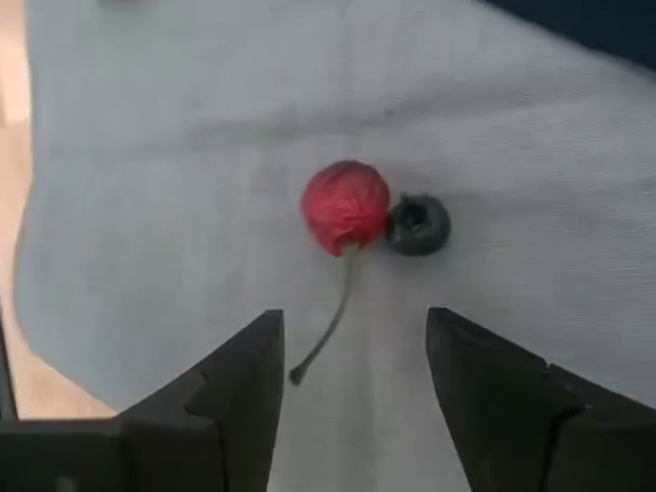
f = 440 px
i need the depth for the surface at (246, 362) 0.075 metres
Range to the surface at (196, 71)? 0.132 metres
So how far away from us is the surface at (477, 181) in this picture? 0.108 metres
